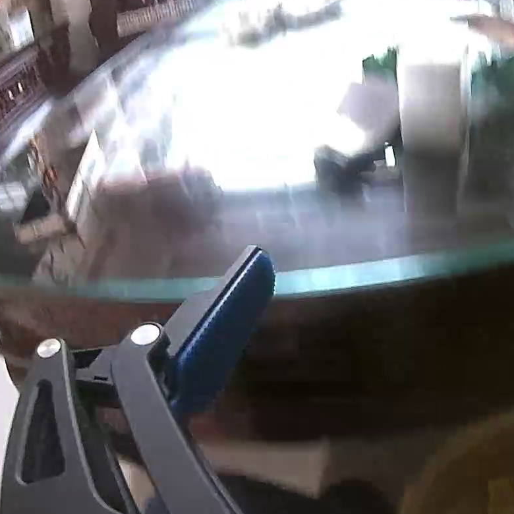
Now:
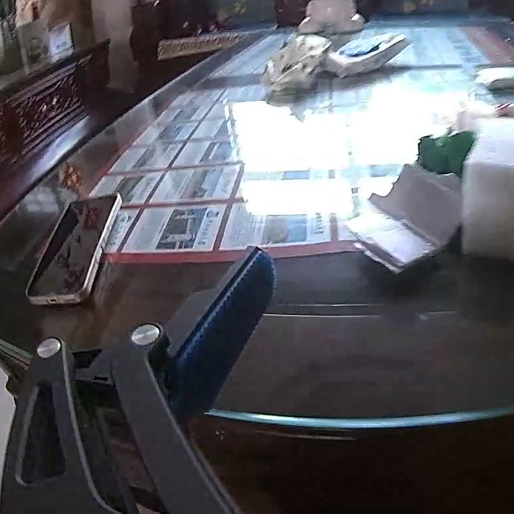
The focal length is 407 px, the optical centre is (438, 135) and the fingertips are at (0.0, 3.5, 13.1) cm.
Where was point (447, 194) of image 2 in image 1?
[387, 97]
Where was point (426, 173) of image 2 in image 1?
[370, 86]
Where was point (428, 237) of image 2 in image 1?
[369, 132]
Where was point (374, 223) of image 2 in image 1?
[325, 131]
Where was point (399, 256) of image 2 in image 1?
[346, 152]
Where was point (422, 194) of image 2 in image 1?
[365, 100]
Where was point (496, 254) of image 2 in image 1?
[432, 141]
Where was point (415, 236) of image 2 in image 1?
[361, 135]
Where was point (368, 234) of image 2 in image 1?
[319, 136]
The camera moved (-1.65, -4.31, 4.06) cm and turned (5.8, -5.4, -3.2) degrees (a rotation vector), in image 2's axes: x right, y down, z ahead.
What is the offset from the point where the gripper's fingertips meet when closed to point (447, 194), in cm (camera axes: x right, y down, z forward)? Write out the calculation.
Same point in image 1: (387, 97)
Lens distortion: small
Corrected for the turn = (387, 97) rotated by (-5.8, 5.4, 3.2) degrees = (427, 137)
Disparity in y = 137 − 194 = -57 px
Pixels from centre = 137 − 135 = 2 px
Depth = (focal length × move down − pixels from centre × move ahead) ÷ disparity = (407 × (-4.31) − 2 × 4.06) ÷ (-57) = (-1754.17 − 8.12) ÷ (-57) = -1762.29 ÷ (-57) = 30.9 cm
Right of the camera = (x − centre x) × depth ÷ focal length = (447 − 438) × 30.9 ÷ 407 = 0.7 cm
Down from the camera = (y − centre y) × depth ÷ focal length = (194 − 135) × 30.9 ÷ 407 = 4.5 cm
From the fingertips = (right, down, depth) − fingertips = (0.7, 4.5, 30.9) − (0.0, 3.5, 13.1) = (0.7, 1.0, 17.8) cm
Between the fingers? no
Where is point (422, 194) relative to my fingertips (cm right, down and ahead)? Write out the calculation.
Same point in image 1: (365, 100)
Lens distortion: small
Corrected for the turn = (365, 100) rotated by (-5.8, 5.4, 3.2) degrees = (405, 139)
Disparity in y = 139 − 194 = -55 px
Pixels from centre = 139 − 135 = 4 px
Depth = (focal length × move down − pixels from centre × move ahead) ÷ disparity = (407 × (-4.31) − 4 × 4.06) ÷ (-55) = (-1754.17 − 16.24) ÷ (-55) = -1770.41 ÷ (-55) = 32.2 cm
Right of the camera = (x − centre x) × depth ÷ focal length = (422 − 438) × 32.2 ÷ 407 = -1.3 cm
Down from the camera = (y − centre y) × depth ÷ focal length = (194 − 135) × 32.2 ÷ 407 = 4.7 cm
From the fingertips = (right, down, depth) − fingertips = (-1.3, 4.7, 32.2) − (0.0, 3.5, 13.1) = (-1.3, 1.2, 19.1) cm
Between the fingers? no
